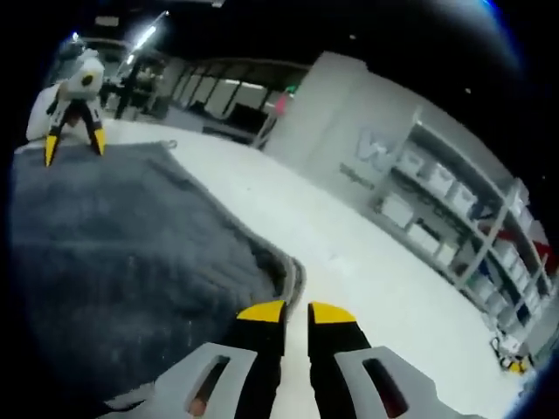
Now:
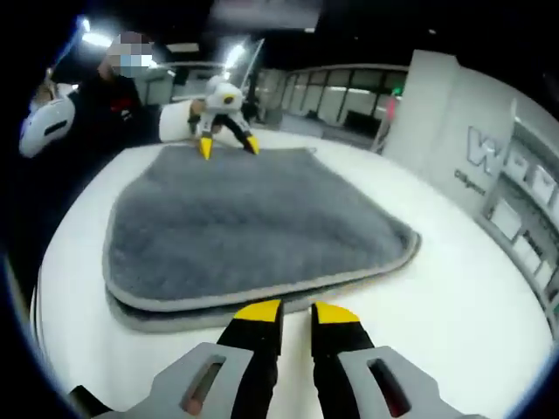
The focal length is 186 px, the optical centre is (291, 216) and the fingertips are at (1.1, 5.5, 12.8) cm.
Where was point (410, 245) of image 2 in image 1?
[288, 288]
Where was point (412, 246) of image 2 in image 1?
[291, 288]
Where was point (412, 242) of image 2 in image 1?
[290, 280]
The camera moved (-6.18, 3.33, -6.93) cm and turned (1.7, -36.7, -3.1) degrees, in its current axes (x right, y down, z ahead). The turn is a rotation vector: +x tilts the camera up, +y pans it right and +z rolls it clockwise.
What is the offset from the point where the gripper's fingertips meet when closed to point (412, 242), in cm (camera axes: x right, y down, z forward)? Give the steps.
Same point in image 1: (290, 280)
Lens distortion: noticeable, but triangulation still works here
Corrected for the turn = (290, 280) rotated by (-1.7, 36.7, 3.1) degrees = (424, 306)
Disparity in y = 306 - 242 = 64 px
Pixels from centre = 306 - 216 = 90 px
Depth = (focal length * move down - pixels from centre * move ahead) / disparity = (186 * 3.33 - 90 * (-6.93)) / 64 = (619.38 - (-623.7)) / 64 = 1243.08 / 64 = 19.4 cm
Right of the camera: about 15.0 cm
Down from the camera: about 3.2 cm
From the fingertips = (right, down, depth) - fingertips = (15.0, 3.2, 19.4) - (1.1, 5.5, 12.8) = (13.9, -2.3, 6.6) cm
Between the fingers? no
